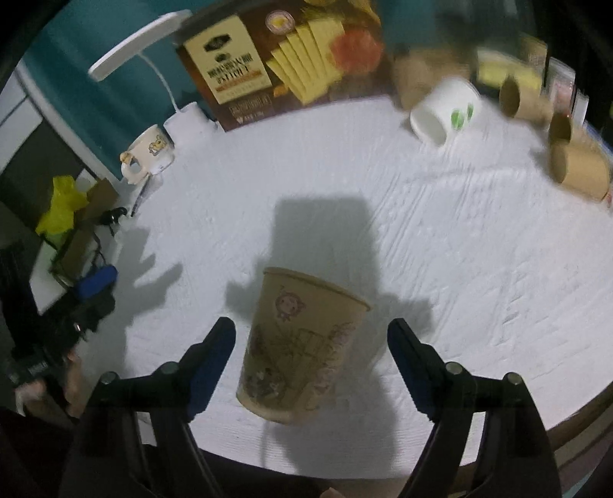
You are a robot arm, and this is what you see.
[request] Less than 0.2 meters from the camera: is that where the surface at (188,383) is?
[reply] Yes.
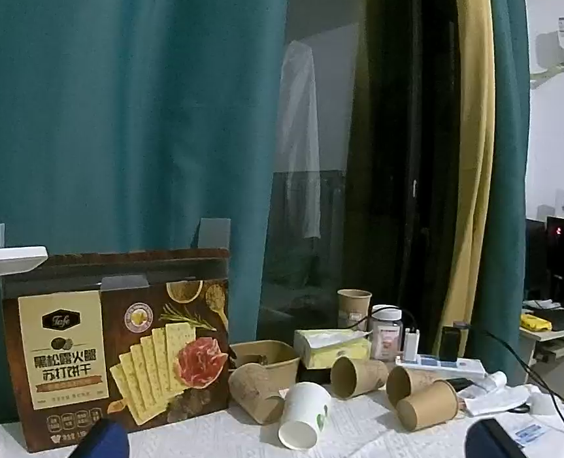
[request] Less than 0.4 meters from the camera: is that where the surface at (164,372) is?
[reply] No.
